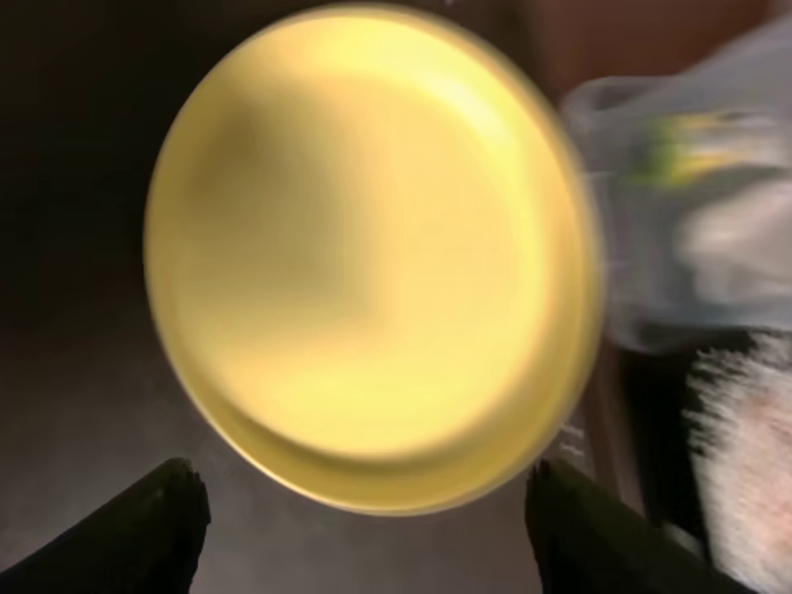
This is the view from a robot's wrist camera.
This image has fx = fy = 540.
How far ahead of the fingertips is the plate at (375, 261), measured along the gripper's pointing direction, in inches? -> 5.0 in
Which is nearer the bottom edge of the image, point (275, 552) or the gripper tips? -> point (275, 552)
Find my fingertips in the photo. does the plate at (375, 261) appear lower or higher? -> higher
